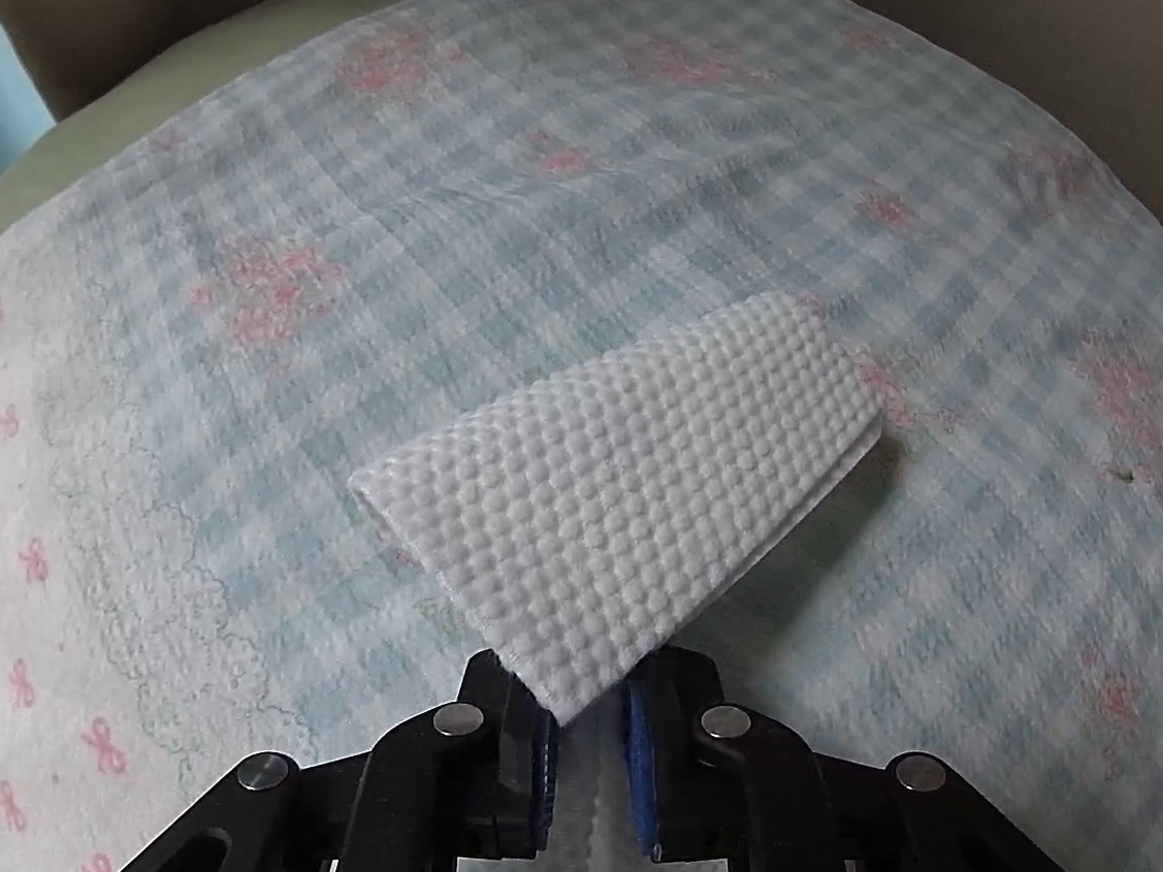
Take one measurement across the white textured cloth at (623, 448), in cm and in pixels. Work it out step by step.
Real size ≈ 4.8 cm
Opposite edges: (558, 372), (736, 579)
Size in pixels = √((736 − 558)² + (579 − 372)²) = 273 px
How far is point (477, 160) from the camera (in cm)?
18.8
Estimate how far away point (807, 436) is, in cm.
11.9
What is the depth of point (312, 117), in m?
0.203
